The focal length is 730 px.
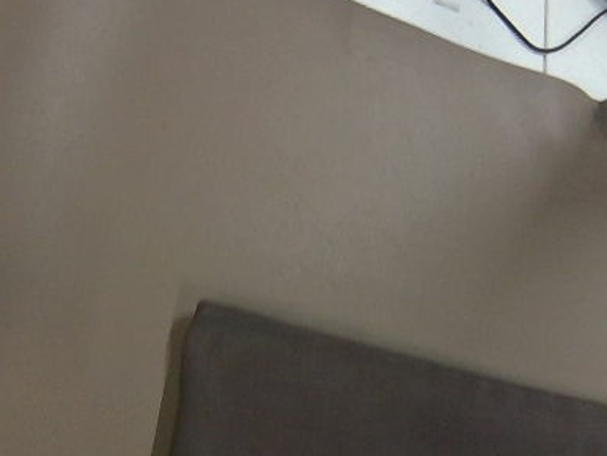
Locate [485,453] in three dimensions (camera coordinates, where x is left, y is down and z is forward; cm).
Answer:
(-8.2, 10.3, 33.3)

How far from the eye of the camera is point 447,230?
1.218 feet

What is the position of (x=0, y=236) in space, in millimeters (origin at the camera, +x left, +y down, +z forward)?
(120, 3, 286)

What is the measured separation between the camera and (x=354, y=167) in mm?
364

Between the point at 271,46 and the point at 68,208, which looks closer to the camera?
the point at 68,208

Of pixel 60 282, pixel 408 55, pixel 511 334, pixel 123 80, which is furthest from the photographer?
pixel 408 55

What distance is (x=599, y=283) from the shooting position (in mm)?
397

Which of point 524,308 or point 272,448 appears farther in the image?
point 524,308

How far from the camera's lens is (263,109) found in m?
0.355

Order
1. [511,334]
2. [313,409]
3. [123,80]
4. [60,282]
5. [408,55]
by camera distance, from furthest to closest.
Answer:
[408,55]
[511,334]
[123,80]
[313,409]
[60,282]

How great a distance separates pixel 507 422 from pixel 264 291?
13.0cm

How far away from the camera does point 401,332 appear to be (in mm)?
340

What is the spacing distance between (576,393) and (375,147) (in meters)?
0.158

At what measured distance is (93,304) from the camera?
11.43 inches

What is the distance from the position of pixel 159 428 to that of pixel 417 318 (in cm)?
13.2

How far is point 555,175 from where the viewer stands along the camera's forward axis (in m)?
0.413

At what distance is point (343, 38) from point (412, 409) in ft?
0.637

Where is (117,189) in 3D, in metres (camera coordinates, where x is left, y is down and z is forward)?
(0.080, -0.017, 0.312)

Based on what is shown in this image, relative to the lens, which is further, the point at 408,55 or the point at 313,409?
the point at 408,55

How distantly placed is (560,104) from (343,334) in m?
0.205

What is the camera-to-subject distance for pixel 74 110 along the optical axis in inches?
12.50

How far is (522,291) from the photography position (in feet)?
1.231

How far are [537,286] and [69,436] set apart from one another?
0.787 feet
